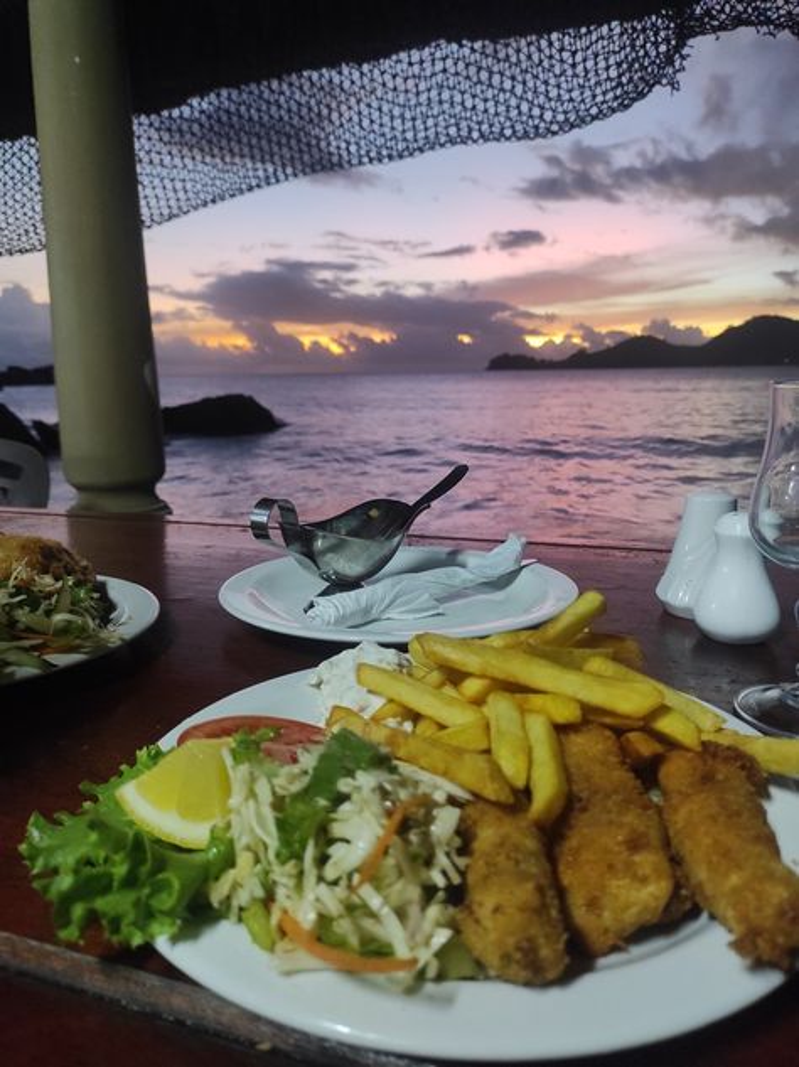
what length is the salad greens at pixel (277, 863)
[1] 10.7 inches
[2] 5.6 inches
[2] 5.6 inches
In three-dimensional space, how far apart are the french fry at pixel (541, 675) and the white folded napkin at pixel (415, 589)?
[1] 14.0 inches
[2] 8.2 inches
[2] 8.2 inches
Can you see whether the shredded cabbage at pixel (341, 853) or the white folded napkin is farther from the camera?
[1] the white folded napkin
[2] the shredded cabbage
[1] the white folded napkin
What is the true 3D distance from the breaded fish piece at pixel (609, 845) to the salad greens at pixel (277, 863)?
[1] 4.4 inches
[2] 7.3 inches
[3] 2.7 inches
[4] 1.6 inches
[1] 4.4 inches
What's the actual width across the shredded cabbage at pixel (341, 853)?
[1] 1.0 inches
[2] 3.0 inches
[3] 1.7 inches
[2] 3.0 inches
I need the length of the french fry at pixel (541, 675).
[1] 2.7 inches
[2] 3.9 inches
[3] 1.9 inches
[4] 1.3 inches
[2] 3.9 inches
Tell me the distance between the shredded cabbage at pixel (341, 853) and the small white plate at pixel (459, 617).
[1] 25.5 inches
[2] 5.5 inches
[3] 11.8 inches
[3] 11.8 inches
